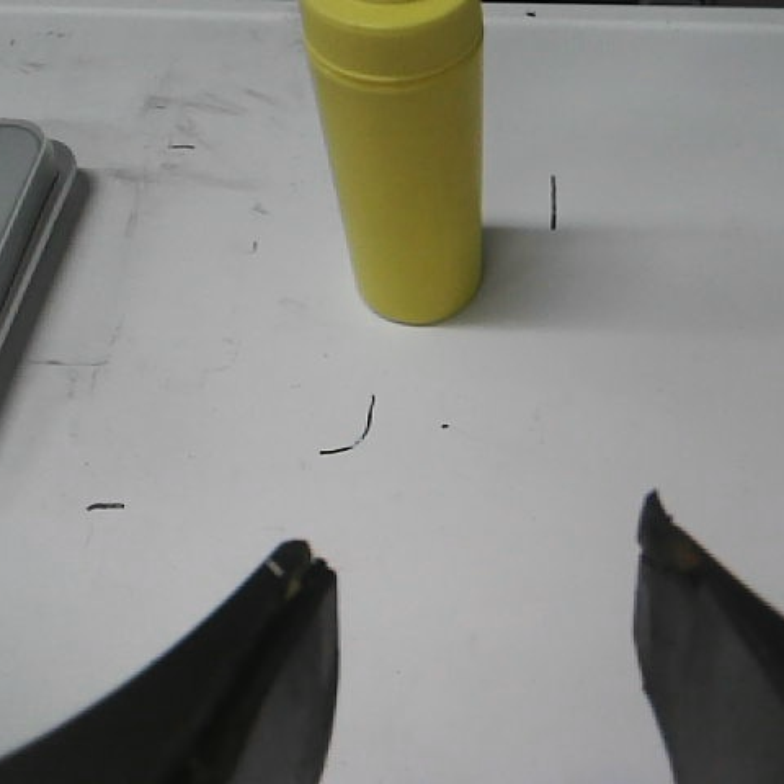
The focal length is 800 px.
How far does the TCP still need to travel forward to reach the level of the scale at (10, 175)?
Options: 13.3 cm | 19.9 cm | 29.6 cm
29.6 cm
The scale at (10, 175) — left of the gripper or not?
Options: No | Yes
Yes
